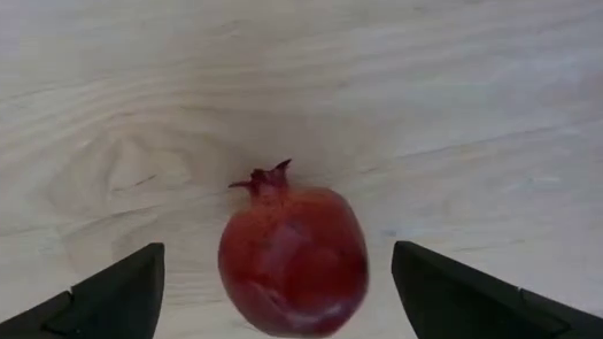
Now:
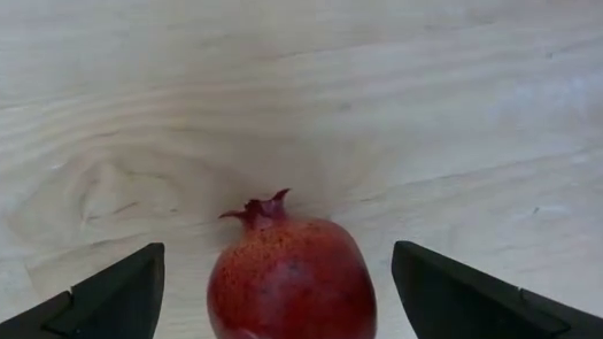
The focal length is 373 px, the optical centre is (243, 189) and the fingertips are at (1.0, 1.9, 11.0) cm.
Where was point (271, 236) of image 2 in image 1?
[275, 203]
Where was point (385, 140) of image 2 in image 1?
[380, 115]
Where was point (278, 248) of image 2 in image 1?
[281, 215]
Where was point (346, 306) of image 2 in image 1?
[341, 264]
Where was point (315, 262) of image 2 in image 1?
[315, 227]
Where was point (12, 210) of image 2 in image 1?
[46, 183]
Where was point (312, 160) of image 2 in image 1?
[315, 133]
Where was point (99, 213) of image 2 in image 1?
[122, 185]
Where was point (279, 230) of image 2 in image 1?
[282, 198]
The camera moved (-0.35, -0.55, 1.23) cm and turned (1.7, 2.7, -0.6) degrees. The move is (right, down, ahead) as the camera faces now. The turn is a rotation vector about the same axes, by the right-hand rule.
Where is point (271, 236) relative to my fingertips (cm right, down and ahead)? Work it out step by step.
Match in image 1: (275, 203)
Lens distortion: small
With the camera's turn undone = (275, 203) rotated by (-1.7, -2.7, 0.6) degrees = (257, 214)
Parallax in y = 214 - 236 = -22 px
Pixels from centre = 214 - 189 = 25 px
Depth = (focal length · move down - pixels from centre · move ahead) / parallax = (373 · (-0.55) - 25 · 1.23) / (-22) = (-205.15 - 30.75) / (-22) = -235.9 / (-22) = 10.7 cm
Right of the camera = (x - centre x) · depth / focal length = (271 - 243) · 10.7 / 373 = 0.8 cm
Down from the camera = (y - centre y) · depth / focal length = (236 - 189) · 10.7 / 373 = 1.3 cm
Offset = (right, down, depth) - fingertips = (0.8, 1.3, 10.7) - (1.0, 1.9, 11.0) = (-0.2, -0.6, -0.3) cm
Would closing now pinch that exact spot? yes
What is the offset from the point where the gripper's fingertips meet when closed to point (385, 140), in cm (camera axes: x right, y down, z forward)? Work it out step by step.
Match in image 1: (380, 115)
Lens distortion: small
With the camera's turn undone = (380, 115) rotated by (-1.7, -2.7, 0.6) degrees = (360, 129)
Parallax in x = 360 - 385 = -25 px
Pixels from centre = 360 - 243 = 117 px
Depth = (focal length · move right - pixels from centre · move ahead) / parallax = (373 · (-0.35) - 117 · 1.23) / (-25) = (-130.55 - 143.91) / (-25) = -274.46 / (-25) = 11.0 cm
Right of the camera = (x - centre x) · depth / focal length = (385 - 243) · 11.0 / 373 = 4.2 cm
Down from the camera = (y - centre y) · depth / focal length = (140 - 189) · 11.0 / 373 = -1.4 cm
Offset = (right, down, depth) - fingertips = (4.2, -1.4, 11.0) - (1.0, 1.9, 11.0) = (3.2, -3.3, 0.0) cm
Would closing now pinch that exact spot? no
